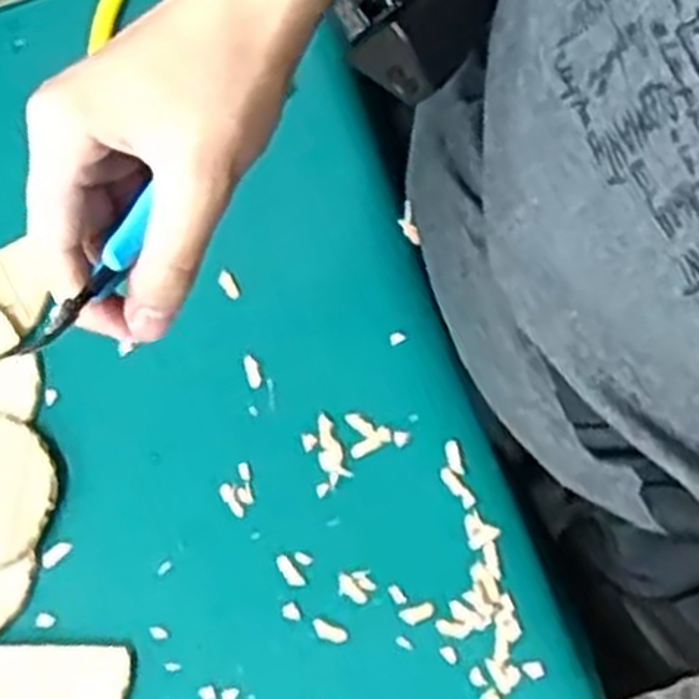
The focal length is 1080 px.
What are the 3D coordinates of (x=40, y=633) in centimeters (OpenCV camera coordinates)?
(-13.5, 12.1, 48.5)

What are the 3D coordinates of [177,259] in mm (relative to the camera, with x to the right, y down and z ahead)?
(-49, -26, 306)

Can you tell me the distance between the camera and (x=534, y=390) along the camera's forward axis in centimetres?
40.1

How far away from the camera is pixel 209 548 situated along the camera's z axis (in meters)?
0.501

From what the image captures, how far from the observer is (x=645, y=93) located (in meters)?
0.234

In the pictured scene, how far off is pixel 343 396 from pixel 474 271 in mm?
130

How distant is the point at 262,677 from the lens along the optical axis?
19.28 inches

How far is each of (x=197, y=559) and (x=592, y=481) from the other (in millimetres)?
183

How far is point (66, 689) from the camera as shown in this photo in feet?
1.568

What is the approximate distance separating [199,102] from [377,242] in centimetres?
22.6

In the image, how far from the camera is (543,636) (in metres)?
0.497

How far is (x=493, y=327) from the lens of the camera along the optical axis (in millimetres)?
405

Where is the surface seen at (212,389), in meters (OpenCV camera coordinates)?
(-0.065, 0.017, 0.514)

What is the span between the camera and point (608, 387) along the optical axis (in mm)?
346

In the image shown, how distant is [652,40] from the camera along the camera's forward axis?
0.221 m

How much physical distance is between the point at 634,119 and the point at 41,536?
34.4 cm
